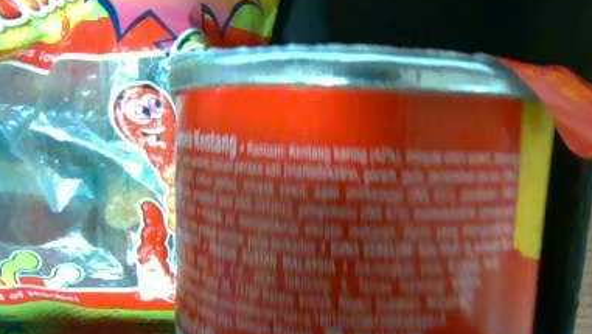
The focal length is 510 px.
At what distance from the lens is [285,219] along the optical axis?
62 mm

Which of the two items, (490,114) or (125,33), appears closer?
(490,114)

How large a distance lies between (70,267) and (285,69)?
11.0cm

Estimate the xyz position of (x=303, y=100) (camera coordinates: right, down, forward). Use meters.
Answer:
(0.001, -0.008, 0.062)

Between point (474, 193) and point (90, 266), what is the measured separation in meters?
0.12

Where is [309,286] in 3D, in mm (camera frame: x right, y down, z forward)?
(2, 15, 62)

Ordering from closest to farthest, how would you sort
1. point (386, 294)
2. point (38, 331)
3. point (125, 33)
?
point (386, 294)
point (125, 33)
point (38, 331)

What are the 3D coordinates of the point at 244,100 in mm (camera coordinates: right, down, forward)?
(-6, -8, 65)

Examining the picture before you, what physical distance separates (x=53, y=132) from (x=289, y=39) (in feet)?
0.24

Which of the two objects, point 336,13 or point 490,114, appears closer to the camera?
point 490,114

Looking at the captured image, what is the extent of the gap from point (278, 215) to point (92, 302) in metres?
0.11

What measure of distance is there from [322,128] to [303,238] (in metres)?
0.01

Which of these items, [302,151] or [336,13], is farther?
[336,13]

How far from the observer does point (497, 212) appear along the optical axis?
0.06 metres

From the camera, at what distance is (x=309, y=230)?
0.06 m

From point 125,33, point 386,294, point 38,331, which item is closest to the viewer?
point 386,294

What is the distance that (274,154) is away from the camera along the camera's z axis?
2.47 inches

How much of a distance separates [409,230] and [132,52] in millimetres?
94

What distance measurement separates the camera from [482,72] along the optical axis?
61 millimetres

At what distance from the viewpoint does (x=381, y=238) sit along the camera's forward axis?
0.06m

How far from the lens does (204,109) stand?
0.07 m

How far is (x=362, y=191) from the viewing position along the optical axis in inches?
2.36

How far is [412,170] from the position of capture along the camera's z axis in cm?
6.0
